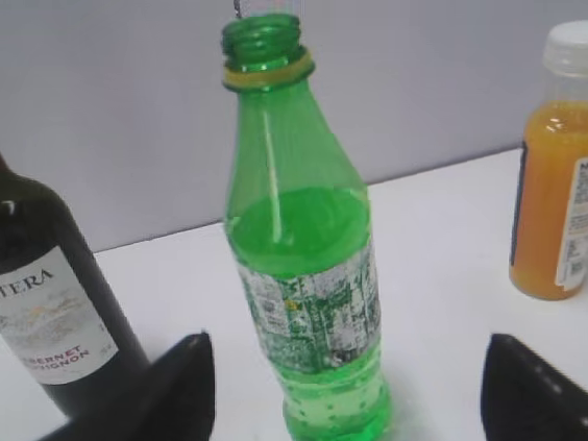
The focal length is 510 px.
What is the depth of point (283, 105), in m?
0.182
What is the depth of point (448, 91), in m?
0.501
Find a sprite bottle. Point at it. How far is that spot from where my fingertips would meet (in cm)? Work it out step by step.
Where the fingertips would meet: pixel (345, 374), depth ≈ 12.0 cm
Sprite bottle: pixel (303, 261), depth ≈ 20.4 cm
Forward = object depth - fingertip depth = 20.4 - 12.0 = 8.4 cm
Right of the fingertips ≈ -1.5 cm
Down from the fingertips ≈ -2.2 cm
Distance = √(forward² + right² + down²) = √(8.4² + (-1.5)² + (-2.2)²) = 8.8 cm
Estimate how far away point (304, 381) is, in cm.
24.8
